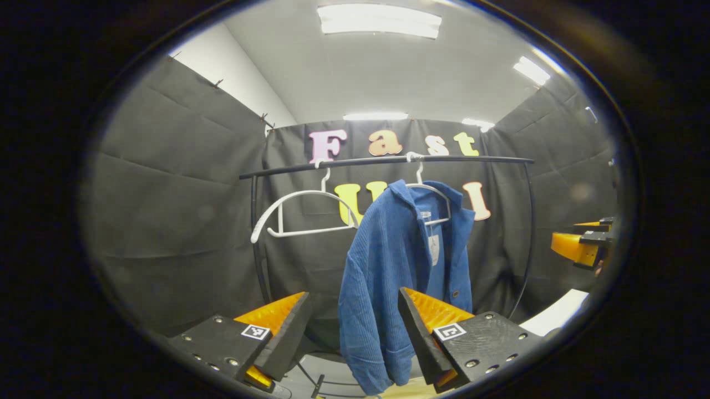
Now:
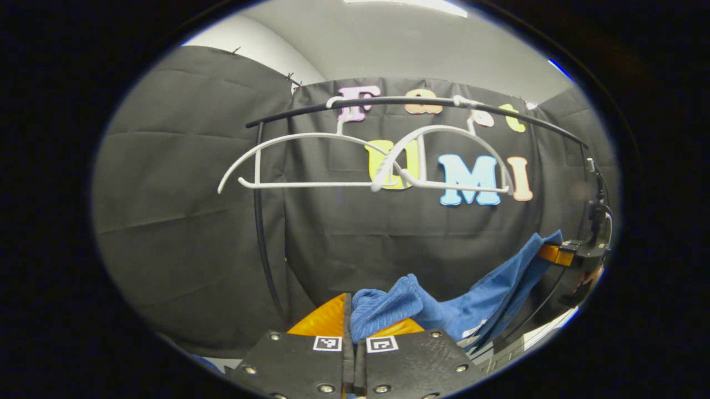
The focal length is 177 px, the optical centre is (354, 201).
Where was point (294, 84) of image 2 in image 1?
[267, 126]
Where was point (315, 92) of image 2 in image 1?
[288, 136]
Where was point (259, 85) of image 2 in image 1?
[239, 128]
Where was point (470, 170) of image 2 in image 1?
hidden
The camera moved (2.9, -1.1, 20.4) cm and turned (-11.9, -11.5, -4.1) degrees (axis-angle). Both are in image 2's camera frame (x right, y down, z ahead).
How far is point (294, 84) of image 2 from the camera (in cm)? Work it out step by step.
Match in image 1: (267, 126)
Lens distortion: too large to triangulate
Depth ≈ 108.8 cm
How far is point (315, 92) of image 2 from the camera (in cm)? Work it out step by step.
Match in image 1: (288, 136)
Lens distortion: too large to triangulate
Depth ≈ 103.6 cm
